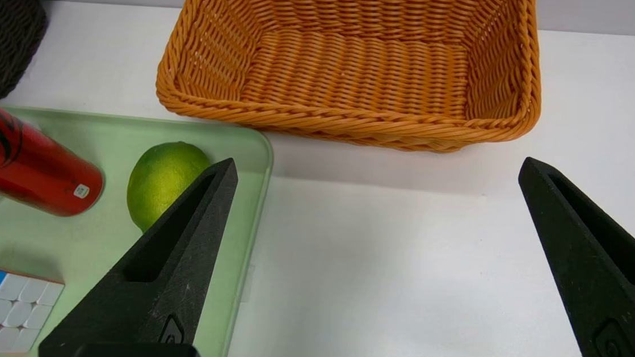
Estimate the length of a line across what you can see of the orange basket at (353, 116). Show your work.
Real size: about 29.7 cm
Edges: (158, 65), (539, 65)
Size in the image = 539 - 158 = 381 px
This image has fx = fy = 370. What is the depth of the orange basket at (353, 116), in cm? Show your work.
Distance = focal length * real size / size in the image = 370 * 29.7 / 381 = 28.8 cm
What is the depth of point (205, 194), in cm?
9.5
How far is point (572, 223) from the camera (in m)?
0.085
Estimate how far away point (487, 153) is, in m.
0.348
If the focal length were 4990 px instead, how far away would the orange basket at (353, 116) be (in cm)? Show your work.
Distance = focal length * real size / size in the image = 4990 * 29.7 / 381 = 389.0 cm
